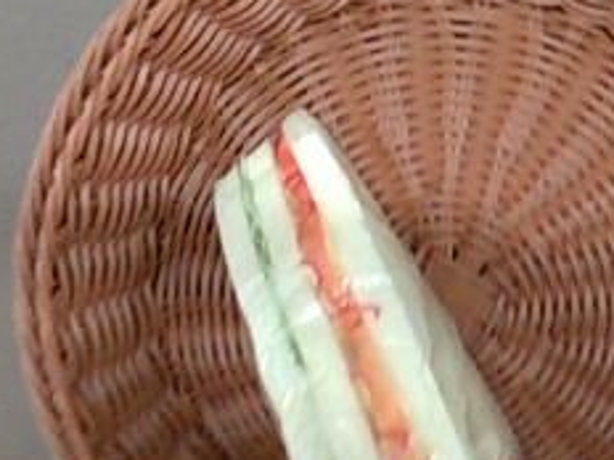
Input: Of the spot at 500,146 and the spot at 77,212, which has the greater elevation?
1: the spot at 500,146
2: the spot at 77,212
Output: 2
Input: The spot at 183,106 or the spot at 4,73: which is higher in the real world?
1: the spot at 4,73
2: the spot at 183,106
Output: 2
